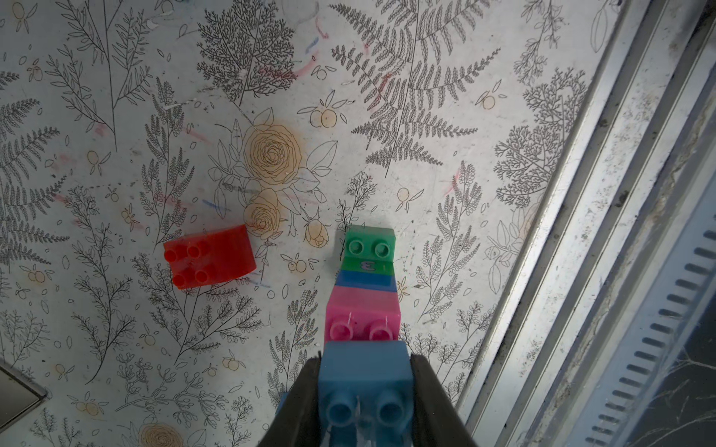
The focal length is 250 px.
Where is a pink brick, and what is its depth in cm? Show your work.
Location: (361, 311)
Opposite edges: (326, 313), (400, 318)
Size in the image = √((400 - 326)² + (318 - 313)²) = 74 px
Physical size ≈ 3.0 cm
Distance from the camera = focal length × physical size / size in the image = 250 × 3.0 / 74 = 10.1 cm
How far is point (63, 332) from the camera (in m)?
0.206
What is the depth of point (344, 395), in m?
0.076
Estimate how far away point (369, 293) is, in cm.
11.5
